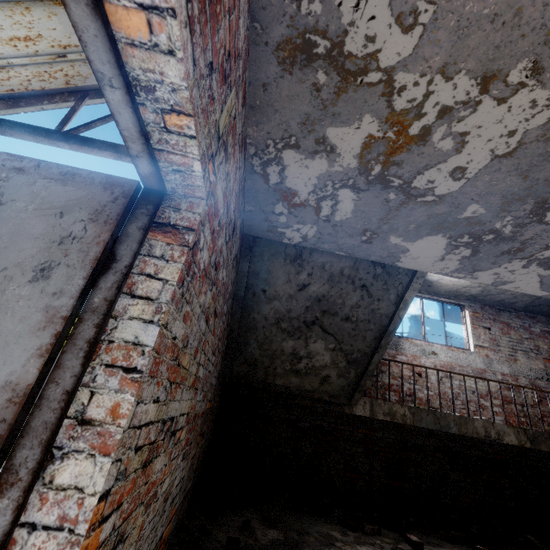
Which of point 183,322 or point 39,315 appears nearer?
point 39,315

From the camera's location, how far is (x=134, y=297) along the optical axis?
1.14 metres

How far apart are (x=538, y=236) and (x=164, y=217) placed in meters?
3.32

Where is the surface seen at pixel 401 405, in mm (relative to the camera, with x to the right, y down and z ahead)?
(2355, 2419, 5109)

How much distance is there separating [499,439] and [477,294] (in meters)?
3.90

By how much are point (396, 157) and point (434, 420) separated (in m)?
5.05

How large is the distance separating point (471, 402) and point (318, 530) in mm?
5410

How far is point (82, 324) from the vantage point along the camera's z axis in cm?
105

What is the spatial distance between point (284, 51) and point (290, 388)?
4.61 meters

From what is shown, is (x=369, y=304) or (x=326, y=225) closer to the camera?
(x=326, y=225)

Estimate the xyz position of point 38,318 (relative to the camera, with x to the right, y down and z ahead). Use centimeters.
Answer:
(-86, 16, 100)

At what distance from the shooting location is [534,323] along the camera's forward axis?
802 cm

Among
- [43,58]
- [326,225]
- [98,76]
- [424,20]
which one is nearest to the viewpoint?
[98,76]

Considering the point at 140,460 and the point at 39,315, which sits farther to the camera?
the point at 140,460

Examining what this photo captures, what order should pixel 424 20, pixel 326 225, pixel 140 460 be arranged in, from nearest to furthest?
pixel 140 460 < pixel 424 20 < pixel 326 225

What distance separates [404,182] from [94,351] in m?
2.44

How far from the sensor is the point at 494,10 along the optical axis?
4.36 feet

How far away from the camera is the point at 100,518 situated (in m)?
0.91

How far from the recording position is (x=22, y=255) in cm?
109

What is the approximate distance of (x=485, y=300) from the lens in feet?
25.9

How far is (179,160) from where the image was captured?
3.91 ft

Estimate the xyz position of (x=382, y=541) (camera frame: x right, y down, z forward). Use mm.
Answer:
(1433, 3546, 3654)

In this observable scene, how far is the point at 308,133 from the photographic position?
2078 mm
